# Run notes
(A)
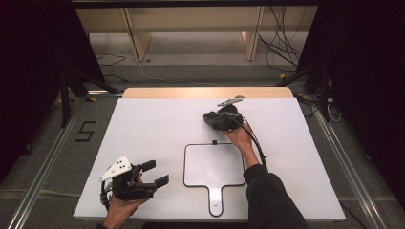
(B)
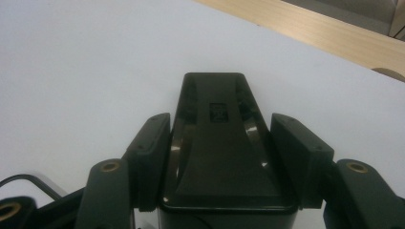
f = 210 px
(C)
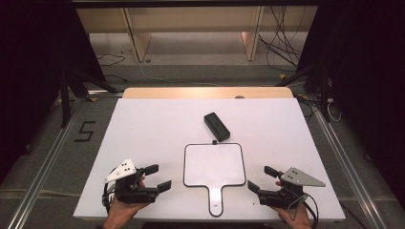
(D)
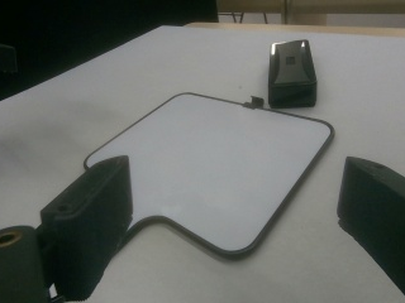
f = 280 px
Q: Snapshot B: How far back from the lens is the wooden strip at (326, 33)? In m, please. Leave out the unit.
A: 0.254
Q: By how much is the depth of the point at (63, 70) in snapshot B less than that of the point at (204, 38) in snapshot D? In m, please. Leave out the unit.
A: 0.323
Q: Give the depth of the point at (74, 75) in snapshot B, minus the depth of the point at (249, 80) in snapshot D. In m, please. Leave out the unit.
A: -0.164
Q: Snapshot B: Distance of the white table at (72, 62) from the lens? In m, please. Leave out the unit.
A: 0.211
